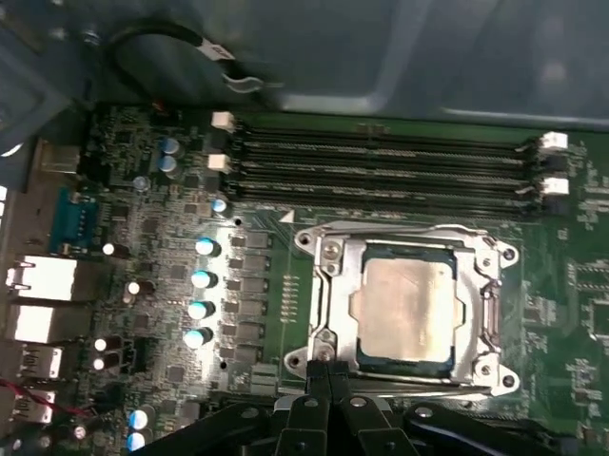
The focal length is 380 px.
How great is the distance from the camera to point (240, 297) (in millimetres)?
173

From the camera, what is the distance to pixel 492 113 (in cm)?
17.5

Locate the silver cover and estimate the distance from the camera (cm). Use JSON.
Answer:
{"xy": [481, 285], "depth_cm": 16.6}

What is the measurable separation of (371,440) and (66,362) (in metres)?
0.14

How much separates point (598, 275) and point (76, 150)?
0.783 ft

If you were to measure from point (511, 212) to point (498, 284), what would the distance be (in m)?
0.04

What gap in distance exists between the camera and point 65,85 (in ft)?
0.44

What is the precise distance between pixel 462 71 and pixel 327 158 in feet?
0.22

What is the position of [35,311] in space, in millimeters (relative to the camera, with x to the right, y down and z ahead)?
(-106, 31, 148)

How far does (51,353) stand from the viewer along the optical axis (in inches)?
6.22

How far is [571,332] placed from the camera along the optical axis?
0.17 metres

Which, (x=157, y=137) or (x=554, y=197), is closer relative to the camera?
(x=554, y=197)

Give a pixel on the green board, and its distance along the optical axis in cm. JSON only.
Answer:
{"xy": [571, 370], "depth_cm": 16.5}

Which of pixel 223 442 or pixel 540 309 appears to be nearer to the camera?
pixel 223 442

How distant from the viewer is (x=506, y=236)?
0.17 m

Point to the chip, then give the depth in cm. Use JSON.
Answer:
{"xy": [404, 310], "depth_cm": 16.3}

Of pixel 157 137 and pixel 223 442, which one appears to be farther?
pixel 157 137

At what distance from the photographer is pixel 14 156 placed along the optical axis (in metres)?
0.15

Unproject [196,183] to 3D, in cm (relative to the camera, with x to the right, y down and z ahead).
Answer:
(-5.1, -2.3, 18.2)

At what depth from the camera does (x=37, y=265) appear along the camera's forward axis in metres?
0.15
